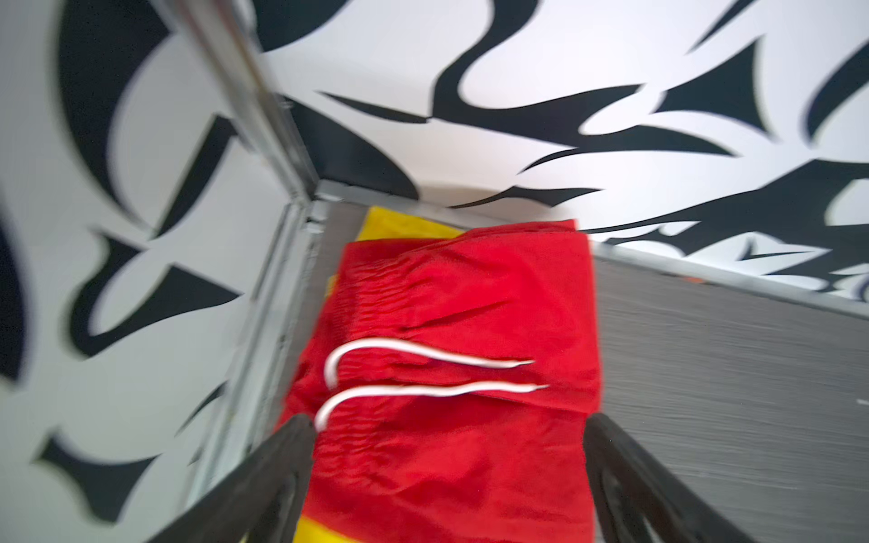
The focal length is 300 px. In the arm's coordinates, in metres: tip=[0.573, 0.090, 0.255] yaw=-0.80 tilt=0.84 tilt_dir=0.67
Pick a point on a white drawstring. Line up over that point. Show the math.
White drawstring: at (426, 391)
Spot straight below the gripper: (416, 405)
Error right in the picture ≈ 0.008 m
Error up in the picture ≈ 0.010 m
Picture right, in the arm's axes = (cos(yaw), sin(yaw)) = (cos(-0.80), sin(-0.80)) = (0.697, -0.717)
Picture up, in the arm's axes = (-sin(yaw), cos(yaw)) = (0.717, 0.697)
Move = error right * picture right + error up * picture up = 0.008 * (0.697, -0.717) + 0.010 * (0.717, 0.697) = (0.013, 0.001) m
New position = tip + move = (0.573, 0.090) + (0.013, 0.001) = (0.586, 0.091) m
Distance to move = sqrt(0.013^2 + 0.001^2) = 0.013 m
Lined up to begin with (within 0.02 m)? 0.013 < 0.02, so yes
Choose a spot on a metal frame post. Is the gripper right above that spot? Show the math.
Metal frame post: at (263, 117)
Spot straight below the gripper: (416, 405)
Error right in the picture ≈ -0.145 m
Error up in the picture ≈ 0.226 m
Picture right, in the arm's axes = (cos(yaw), sin(yaw)) = (cos(-0.80), sin(-0.80)) = (0.697, -0.717)
Picture up, in the arm's axes = (-sin(yaw), cos(yaw)) = (0.717, 0.697)
Move = error right * picture right + error up * picture up = -0.145 * (0.697, -0.717) + 0.226 * (0.717, 0.697) = (0.061, 0.261) m
New position = tip + move = (0.573, 0.090) + (0.061, 0.261) = (0.634, 0.351) m
Distance to move = sqrt(0.061^2 + 0.261^2) = 0.268 m
Lined up (within 0.02 m)? 0.268 >= 0.02, so no
